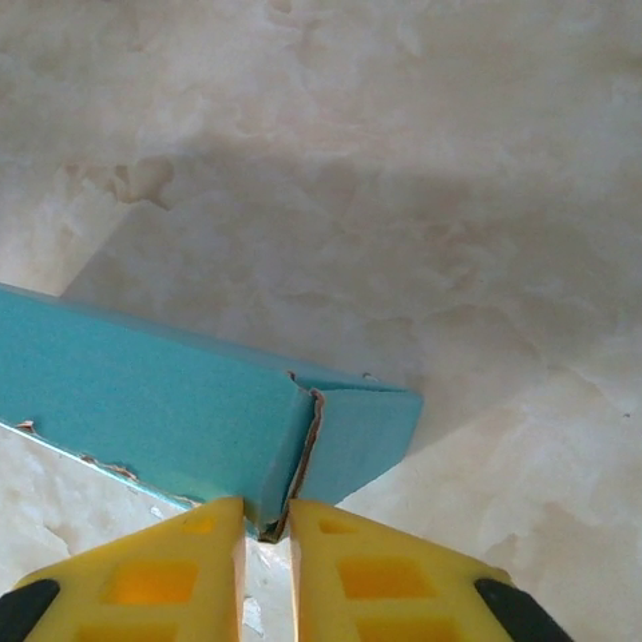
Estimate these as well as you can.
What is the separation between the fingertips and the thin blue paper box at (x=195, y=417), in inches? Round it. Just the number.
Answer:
1
